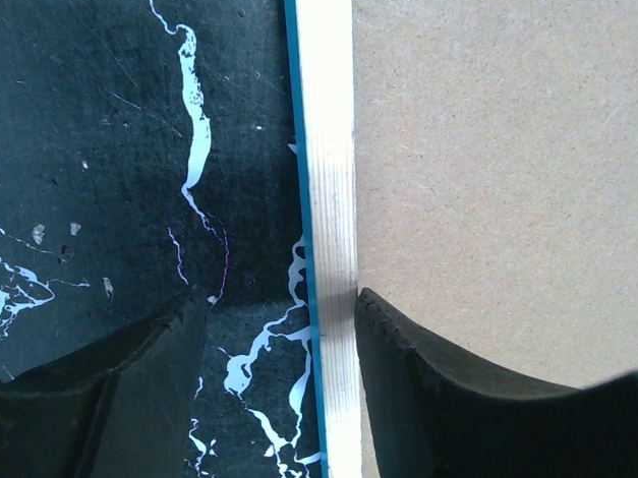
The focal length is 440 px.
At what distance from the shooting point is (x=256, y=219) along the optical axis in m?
0.152

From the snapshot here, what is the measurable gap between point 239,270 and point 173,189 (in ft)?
0.123

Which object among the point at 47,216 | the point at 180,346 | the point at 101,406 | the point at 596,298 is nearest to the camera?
the point at 101,406

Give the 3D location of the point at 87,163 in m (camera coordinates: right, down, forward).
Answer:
(-0.073, -0.024, 0.132)

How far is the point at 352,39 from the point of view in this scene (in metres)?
0.131

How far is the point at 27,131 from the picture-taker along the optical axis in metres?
0.125

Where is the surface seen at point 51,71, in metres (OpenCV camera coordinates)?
(-0.077, -0.048, 0.120)

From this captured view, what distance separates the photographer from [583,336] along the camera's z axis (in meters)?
0.193

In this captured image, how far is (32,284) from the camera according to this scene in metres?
0.145

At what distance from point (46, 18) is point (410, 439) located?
138 mm

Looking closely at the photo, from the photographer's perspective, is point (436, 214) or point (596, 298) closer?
point (436, 214)

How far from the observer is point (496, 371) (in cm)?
8.2

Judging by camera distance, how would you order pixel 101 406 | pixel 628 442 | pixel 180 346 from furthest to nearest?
pixel 180 346 > pixel 101 406 > pixel 628 442

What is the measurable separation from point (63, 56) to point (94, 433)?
10.7 cm

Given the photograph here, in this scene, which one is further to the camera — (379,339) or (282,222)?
(282,222)

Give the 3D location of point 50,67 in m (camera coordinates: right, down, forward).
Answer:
(-0.077, -0.049, 0.119)

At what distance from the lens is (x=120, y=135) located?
5.15 inches

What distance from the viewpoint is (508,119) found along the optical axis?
0.146m

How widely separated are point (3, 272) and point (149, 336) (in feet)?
0.279

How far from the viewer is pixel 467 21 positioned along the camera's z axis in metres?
0.133

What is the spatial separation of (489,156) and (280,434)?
14.7cm

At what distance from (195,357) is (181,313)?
0.078 feet

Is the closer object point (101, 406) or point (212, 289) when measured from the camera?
point (101, 406)
